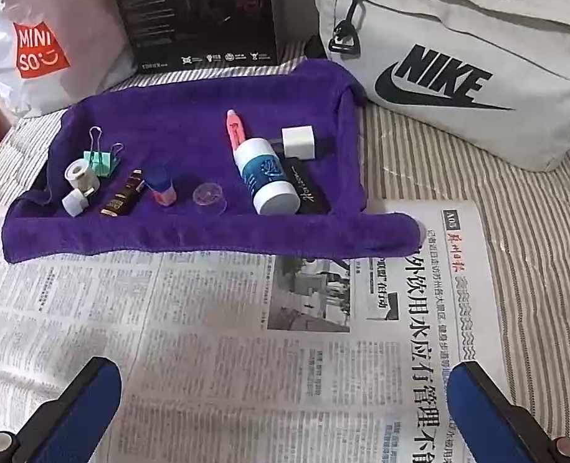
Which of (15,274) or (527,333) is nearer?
(527,333)

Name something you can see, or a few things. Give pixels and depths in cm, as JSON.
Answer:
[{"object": "newspaper", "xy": [253, 390], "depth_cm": 24.3}, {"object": "white-and-blue bottle", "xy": [266, 172], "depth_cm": 31.0}, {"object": "purple towel", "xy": [190, 113], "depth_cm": 42.7}]

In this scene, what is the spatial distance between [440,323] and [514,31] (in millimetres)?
274

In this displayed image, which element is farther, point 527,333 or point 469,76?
point 469,76

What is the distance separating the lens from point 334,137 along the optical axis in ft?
1.253

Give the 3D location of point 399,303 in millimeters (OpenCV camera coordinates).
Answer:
(85, 53, 273)

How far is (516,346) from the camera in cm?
24.1

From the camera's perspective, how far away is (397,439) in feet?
0.697

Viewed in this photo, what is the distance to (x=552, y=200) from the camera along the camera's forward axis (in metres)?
0.322

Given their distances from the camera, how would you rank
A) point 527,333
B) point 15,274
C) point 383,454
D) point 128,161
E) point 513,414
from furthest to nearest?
1. point 128,161
2. point 15,274
3. point 527,333
4. point 383,454
5. point 513,414

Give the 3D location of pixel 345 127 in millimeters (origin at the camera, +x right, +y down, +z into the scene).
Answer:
(57, -99, 350)

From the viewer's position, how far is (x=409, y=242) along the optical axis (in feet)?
0.949

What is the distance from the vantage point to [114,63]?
1.586ft

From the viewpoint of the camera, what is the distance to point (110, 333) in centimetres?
27.8

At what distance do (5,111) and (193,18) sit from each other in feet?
1.988

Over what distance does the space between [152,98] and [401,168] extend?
297mm

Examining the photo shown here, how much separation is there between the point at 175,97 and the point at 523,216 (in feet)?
1.307

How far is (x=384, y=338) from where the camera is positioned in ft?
0.851
